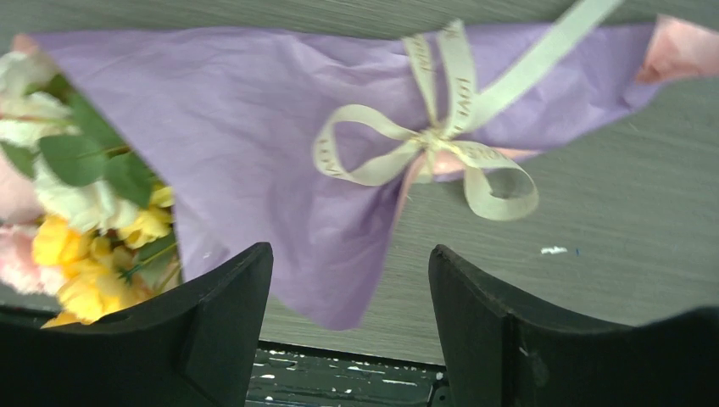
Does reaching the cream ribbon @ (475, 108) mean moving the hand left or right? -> right
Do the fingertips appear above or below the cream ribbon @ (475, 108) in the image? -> below
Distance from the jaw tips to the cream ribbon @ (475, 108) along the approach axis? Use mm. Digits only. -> 168
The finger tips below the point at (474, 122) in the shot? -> yes
